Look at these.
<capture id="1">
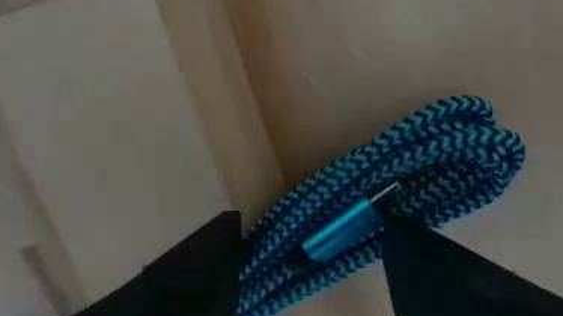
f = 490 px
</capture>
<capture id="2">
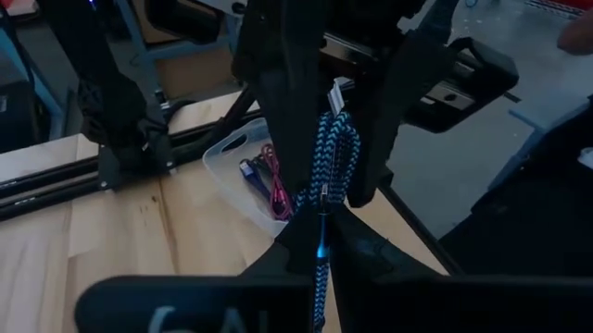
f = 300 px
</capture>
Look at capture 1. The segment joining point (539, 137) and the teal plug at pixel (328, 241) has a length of 2 in.
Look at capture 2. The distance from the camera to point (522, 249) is 26 in.
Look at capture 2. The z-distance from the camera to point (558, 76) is 98 in.
